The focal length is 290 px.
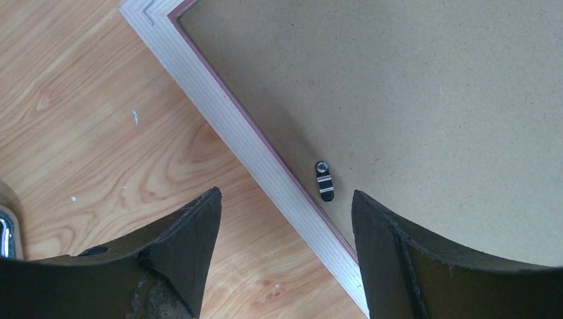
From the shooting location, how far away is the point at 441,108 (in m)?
0.158

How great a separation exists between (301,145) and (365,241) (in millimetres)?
65

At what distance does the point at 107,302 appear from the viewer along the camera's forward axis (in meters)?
0.056

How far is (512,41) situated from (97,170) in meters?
0.235

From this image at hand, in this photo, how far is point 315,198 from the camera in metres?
0.173

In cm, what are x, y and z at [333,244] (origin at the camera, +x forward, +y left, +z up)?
(17.7, -3.2, -5.1)

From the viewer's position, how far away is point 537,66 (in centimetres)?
15.1

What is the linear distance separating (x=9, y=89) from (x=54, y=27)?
0.137ft

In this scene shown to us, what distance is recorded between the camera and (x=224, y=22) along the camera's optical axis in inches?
5.70

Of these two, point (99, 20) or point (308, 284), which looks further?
point (308, 284)

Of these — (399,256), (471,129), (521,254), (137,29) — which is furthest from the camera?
(521,254)

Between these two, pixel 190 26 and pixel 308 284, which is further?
pixel 308 284

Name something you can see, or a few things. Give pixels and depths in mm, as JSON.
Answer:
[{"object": "small turn clip", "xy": [325, 181], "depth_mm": 162}]

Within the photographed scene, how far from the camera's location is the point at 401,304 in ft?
0.275

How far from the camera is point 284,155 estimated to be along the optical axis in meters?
0.165

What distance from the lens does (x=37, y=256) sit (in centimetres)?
18.4

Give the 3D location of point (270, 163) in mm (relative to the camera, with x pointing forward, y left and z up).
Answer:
(162, 6, -2)
